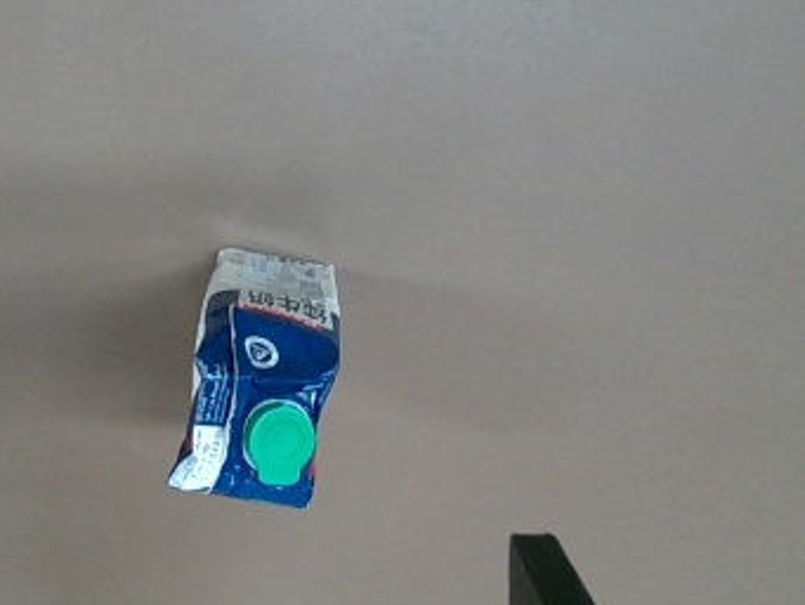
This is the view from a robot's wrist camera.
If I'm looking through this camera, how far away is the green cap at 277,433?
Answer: 40.8 centimetres.
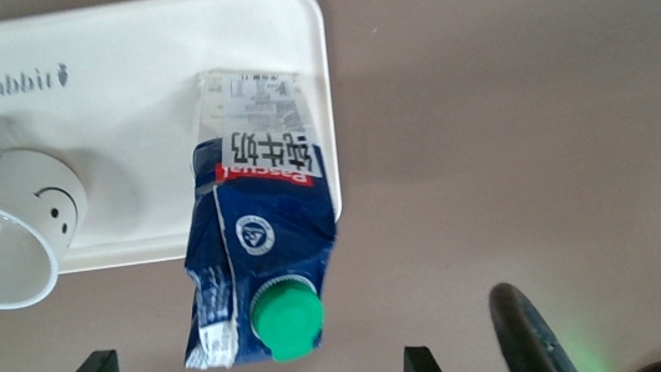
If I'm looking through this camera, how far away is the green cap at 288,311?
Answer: 16.6 centimetres.
